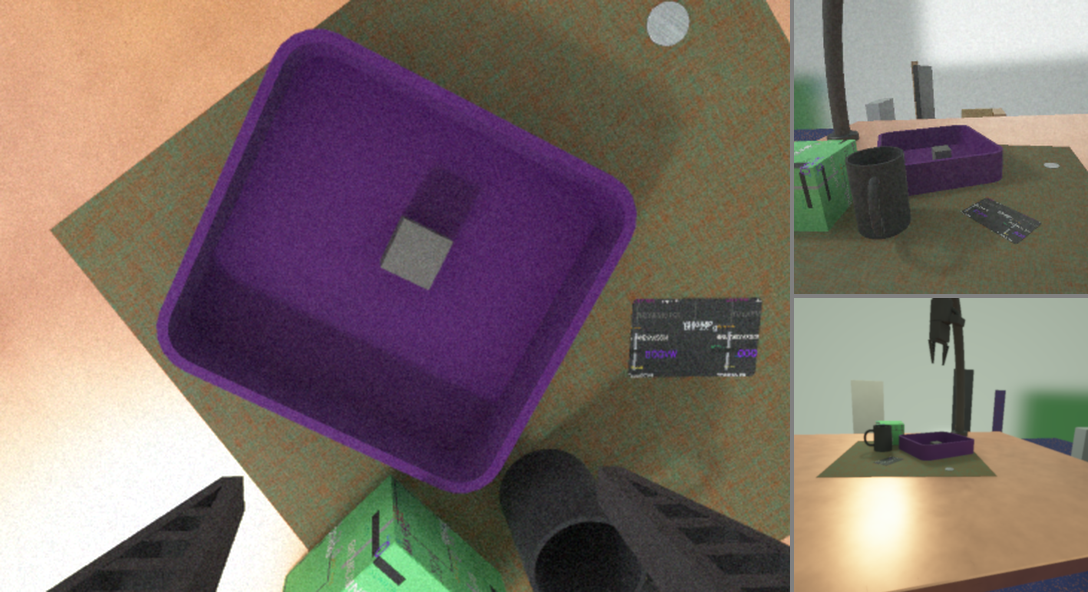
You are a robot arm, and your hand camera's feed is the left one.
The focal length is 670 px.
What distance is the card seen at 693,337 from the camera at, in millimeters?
455
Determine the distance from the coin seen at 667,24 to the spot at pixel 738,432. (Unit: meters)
0.276
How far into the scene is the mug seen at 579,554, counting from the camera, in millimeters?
447
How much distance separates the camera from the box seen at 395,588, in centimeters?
38.8
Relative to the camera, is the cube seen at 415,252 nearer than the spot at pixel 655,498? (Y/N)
N
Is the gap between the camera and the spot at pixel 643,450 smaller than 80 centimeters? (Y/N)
Y
